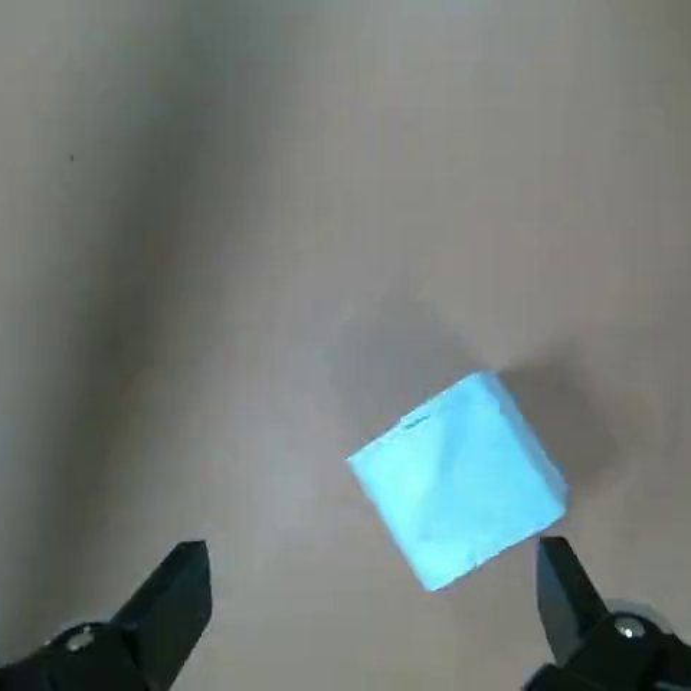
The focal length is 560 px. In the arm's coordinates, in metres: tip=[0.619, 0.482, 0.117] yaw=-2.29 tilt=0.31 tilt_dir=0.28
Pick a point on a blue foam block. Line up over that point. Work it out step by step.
Blue foam block: pixel (461, 478)
Going straight down, the gripper lands at: (424, 501)
Offset right in the image: about 0.014 m
Offset up in the image: about 0.008 m
Image right, in the arm's axes = (cos(yaw), sin(yaw)) = (cos(-2.29), sin(-2.29)) = (-0.659, -0.752)
Image up, in the arm's axes = (-sin(yaw), cos(yaw)) = (0.752, -0.659)
Move = offset right * image right + offset up * image up = 0.014 * (-0.659, -0.752) + 0.008 * (0.752, -0.659) = (-0.003, -0.016) m
Target = tip + move = (0.619, 0.482) + (-0.003, -0.016) = (0.616, 0.466) m
Distance to move = sqrt((-0.003)^2 + (-0.016)^2) = 0.016 m
Lined up before the move (within 0.02 m)? 0.016 < 0.02, so yes
